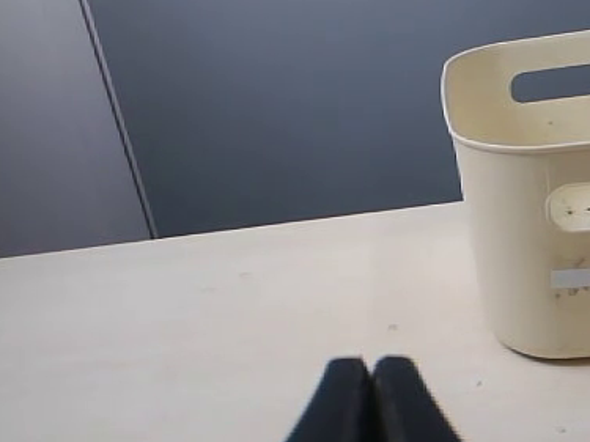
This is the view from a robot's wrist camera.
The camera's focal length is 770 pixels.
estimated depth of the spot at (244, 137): 107.4 cm.
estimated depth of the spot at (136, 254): 75.1 cm.
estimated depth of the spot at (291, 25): 100.9 cm.
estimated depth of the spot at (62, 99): 109.2 cm.
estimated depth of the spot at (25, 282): 73.9 cm.
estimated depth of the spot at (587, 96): 63.0 cm.
